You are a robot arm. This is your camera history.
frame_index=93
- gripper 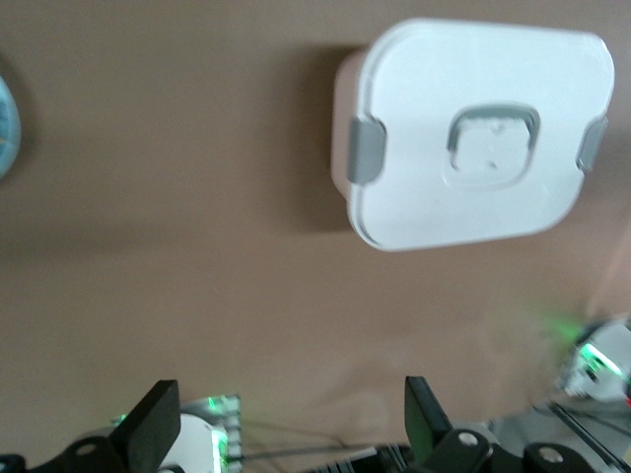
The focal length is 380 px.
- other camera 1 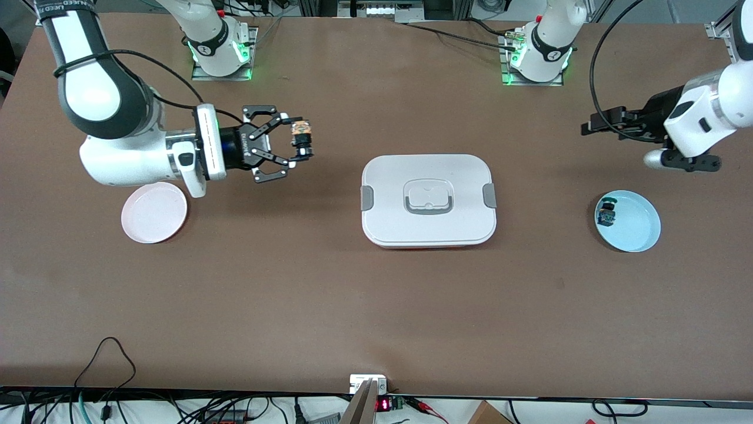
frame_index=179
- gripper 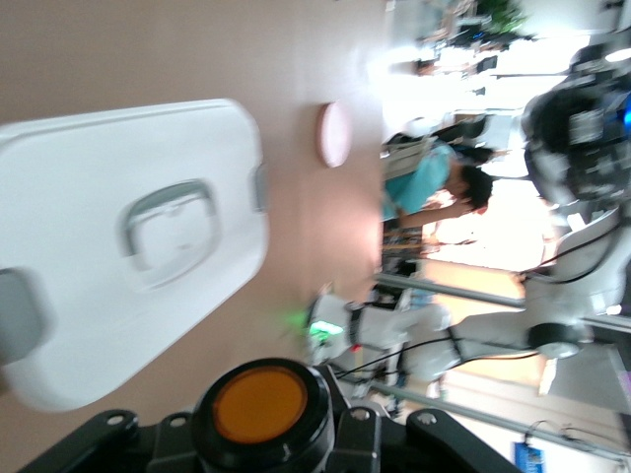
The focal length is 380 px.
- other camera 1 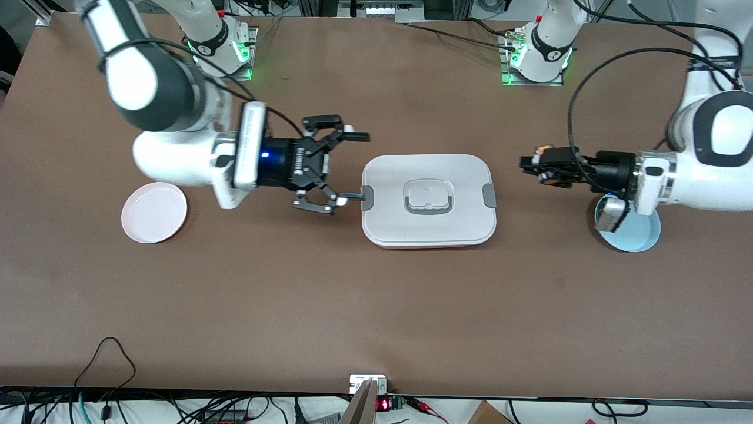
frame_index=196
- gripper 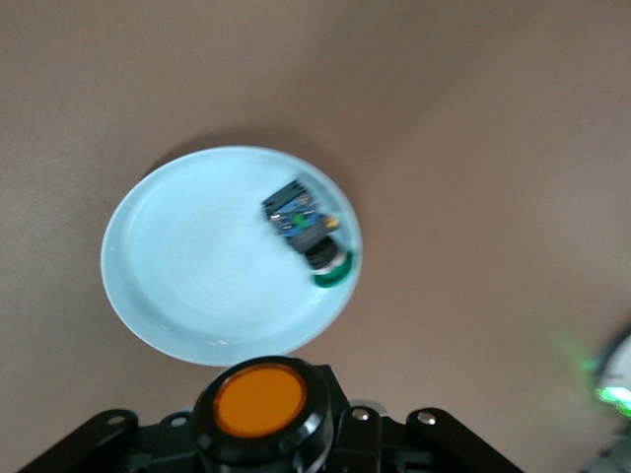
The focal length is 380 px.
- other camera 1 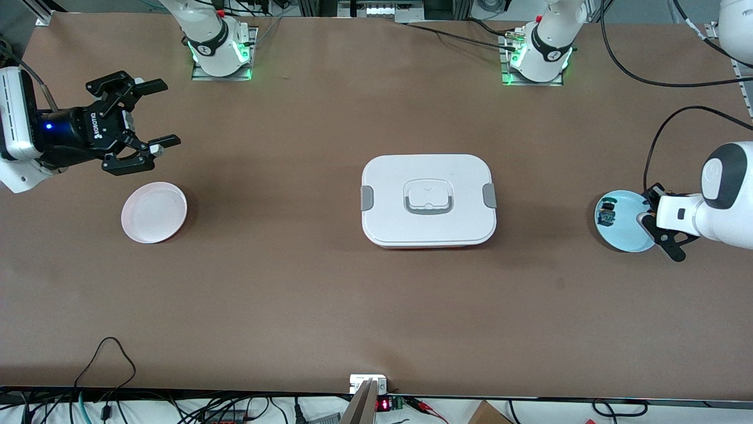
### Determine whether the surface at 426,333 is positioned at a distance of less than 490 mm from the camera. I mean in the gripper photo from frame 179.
Nope

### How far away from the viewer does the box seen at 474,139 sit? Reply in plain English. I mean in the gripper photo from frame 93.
From the lens, the box seen at 474,139 is about 414 mm away.

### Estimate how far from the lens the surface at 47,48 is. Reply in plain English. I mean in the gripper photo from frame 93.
The distance between the lens and the surface at 47,48 is 387 mm.

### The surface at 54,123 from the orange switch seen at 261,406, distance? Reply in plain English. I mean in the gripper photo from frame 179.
The surface at 54,123 and the orange switch seen at 261,406 are 276 mm apart.

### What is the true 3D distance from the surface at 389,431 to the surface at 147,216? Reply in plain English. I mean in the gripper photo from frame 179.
Measured point to point, the surface at 389,431 and the surface at 147,216 are 314 mm apart.

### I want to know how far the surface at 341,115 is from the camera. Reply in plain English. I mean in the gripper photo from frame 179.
The surface at 341,115 appears at a camera distance of 1091 mm.

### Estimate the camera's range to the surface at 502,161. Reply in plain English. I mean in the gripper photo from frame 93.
From where the picture was taken, the surface at 502,161 is about 439 mm away.

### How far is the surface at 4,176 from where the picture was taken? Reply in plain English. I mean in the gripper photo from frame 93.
The surface at 4,176 is at a depth of 420 mm.

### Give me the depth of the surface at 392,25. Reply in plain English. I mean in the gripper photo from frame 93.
The estimated depth of the surface at 392,25 from the camera is 487 mm.

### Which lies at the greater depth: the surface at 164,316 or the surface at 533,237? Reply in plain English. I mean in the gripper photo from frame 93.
Comparing how far the surface at 164,316 and the surface at 533,237 are from the camera, the farther is the surface at 533,237.

